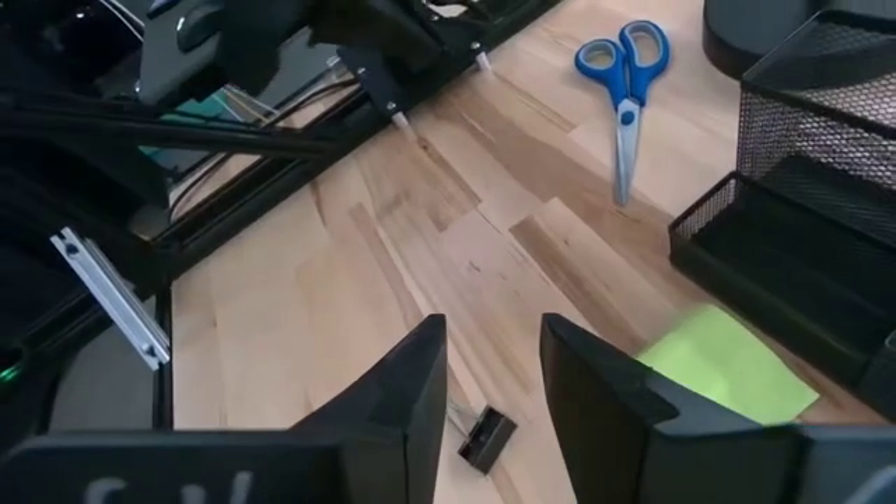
Prompt: What is the distance that the fingertips are from the organizer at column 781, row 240? [centimetres] Just the number.
Response: 21.5

Prompt: Determine the left-right offset of the blue-handled scissors from the fingertips. [centimetres]
Response: right: 12.5

Prompt: would 69 centimeters of forward travel leave the gripper short of the blue-handled scissors
(yes/no)
Response: No.

Prompt: What's the image-vertical offset of the blue-handled scissors from the gripper's line in the wrist camera? [centimetres]
Response: up: 7.3

